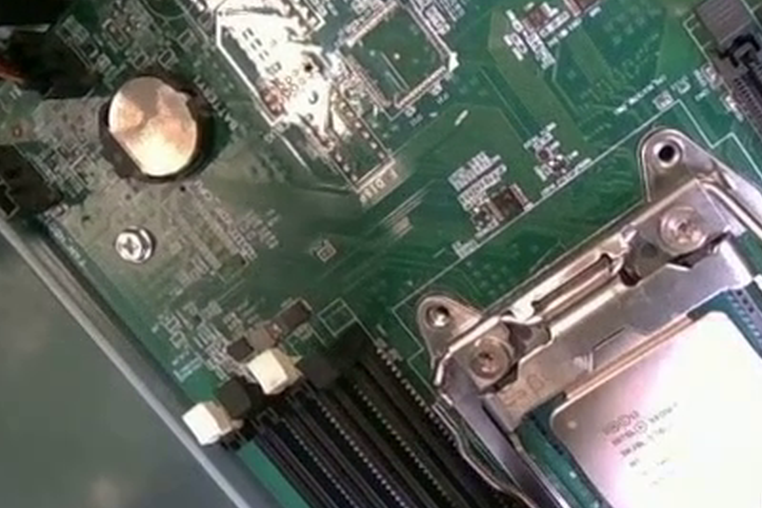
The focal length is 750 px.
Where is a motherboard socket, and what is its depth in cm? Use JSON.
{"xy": [496, 356], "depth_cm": 15.4}
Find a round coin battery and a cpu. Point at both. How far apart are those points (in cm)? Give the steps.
Round coin battery: at (155, 126), depth ≈ 15.2 cm
Cpu: at (705, 427), depth ≈ 14.9 cm
Offset across the image ≈ 12.6 cm
Depth offset = 15.2 − 14.9 = 0.3 cm
Straight-line distance = √(offset across the image² + depth offset²) = √(12.6² + 0.3²) = 12.6 cm
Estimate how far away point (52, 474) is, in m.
0.16
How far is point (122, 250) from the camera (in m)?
0.17
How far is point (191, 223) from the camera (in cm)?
16.2
